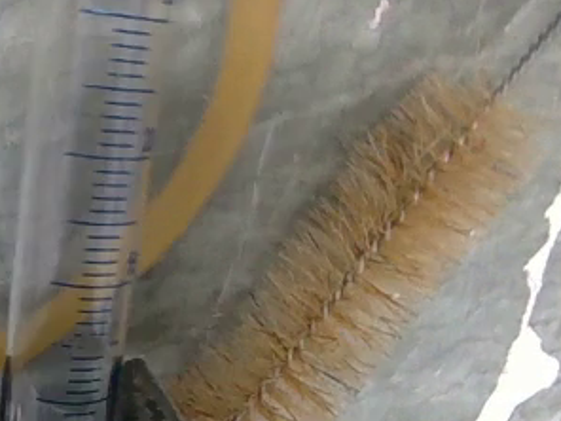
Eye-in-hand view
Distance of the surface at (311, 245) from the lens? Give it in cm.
17
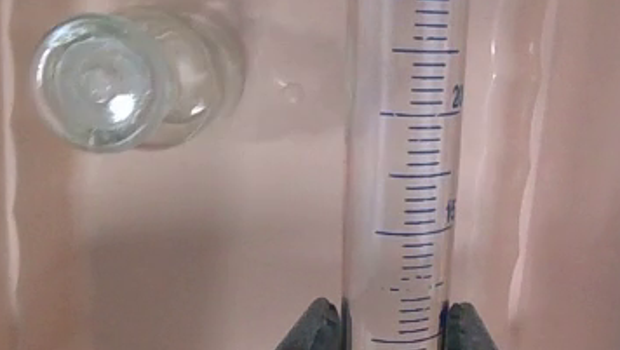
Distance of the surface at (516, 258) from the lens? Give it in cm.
30
